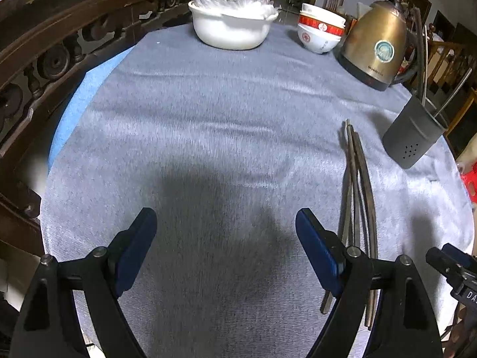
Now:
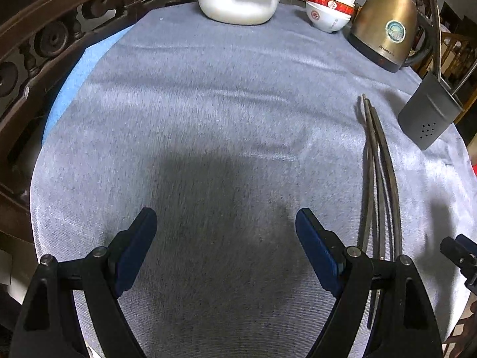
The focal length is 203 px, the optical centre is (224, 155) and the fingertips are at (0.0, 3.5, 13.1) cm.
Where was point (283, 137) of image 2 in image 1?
[267, 166]
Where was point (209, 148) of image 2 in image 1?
[201, 177]
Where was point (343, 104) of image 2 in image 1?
[327, 130]
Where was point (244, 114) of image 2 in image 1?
[233, 146]
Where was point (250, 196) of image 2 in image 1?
[236, 221]
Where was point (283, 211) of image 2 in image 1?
[265, 233]
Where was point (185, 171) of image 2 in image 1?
[181, 198]
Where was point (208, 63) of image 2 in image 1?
[202, 93]
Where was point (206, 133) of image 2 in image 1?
[199, 164]
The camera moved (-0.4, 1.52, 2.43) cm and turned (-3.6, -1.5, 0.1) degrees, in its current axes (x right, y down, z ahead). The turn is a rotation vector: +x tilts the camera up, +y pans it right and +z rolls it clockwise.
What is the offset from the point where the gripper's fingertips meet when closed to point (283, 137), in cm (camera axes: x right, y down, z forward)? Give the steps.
In image 1: (267, 166)
Lens distortion: too large to triangulate
Estimated depth ~ 17.7 cm
Right of the camera ~ 5.3 cm
Down from the camera ~ -1.7 cm
From the fingertips = (right, down, depth) - fingertips = (5.3, -1.7, 17.7) - (0.0, 3.5, 13.1) = (5.3, -5.2, 4.6) cm
Between the fingers? no
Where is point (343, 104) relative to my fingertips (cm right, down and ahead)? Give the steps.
In image 1: (327, 130)
Lens distortion: too large to triangulate
Estimated depth ~ 21.7 cm
Right of the camera ~ 14.9 cm
Down from the camera ~ -6.5 cm
From the fingertips = (right, down, depth) - fingertips = (14.9, -6.5, 21.7) - (0.0, 3.5, 13.1) = (14.9, -10.0, 8.6) cm
Between the fingers? no
